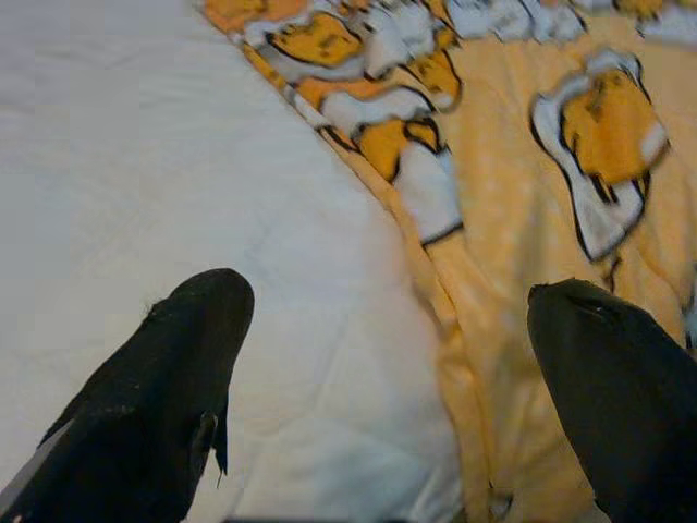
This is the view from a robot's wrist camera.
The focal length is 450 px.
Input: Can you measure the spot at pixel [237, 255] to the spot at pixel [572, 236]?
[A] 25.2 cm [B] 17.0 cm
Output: [A] 25.2 cm
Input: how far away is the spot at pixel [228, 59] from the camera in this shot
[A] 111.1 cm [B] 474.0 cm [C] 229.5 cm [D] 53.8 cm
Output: [D] 53.8 cm
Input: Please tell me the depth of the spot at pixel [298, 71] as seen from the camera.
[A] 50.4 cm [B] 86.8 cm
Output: [A] 50.4 cm
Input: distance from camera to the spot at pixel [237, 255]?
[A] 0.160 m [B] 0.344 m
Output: [B] 0.344 m
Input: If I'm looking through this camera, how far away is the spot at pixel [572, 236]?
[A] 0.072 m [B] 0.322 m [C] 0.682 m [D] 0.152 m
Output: [B] 0.322 m
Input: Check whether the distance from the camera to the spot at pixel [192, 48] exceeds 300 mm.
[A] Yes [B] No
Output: [A] Yes
